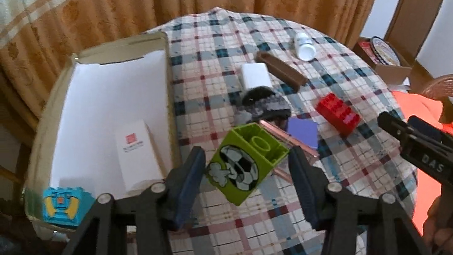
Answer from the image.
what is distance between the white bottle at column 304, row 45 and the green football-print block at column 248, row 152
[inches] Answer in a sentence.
The direct distance between the white bottle at column 304, row 45 and the green football-print block at column 248, row 152 works out to 10.6 in.
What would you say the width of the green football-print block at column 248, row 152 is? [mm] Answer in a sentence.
Edge to edge, the green football-print block at column 248, row 152 spans 30 mm.
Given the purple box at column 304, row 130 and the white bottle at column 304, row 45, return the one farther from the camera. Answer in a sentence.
Of the purple box at column 304, row 130 and the white bottle at column 304, row 45, the one with the larger depth is the white bottle.
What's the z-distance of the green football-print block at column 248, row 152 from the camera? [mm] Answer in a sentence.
Looking through the camera, the green football-print block at column 248, row 152 is about 96 mm away.
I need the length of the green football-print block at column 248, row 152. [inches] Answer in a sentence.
Based on the photo, the length of the green football-print block at column 248, row 152 is estimated at 1.8 in.
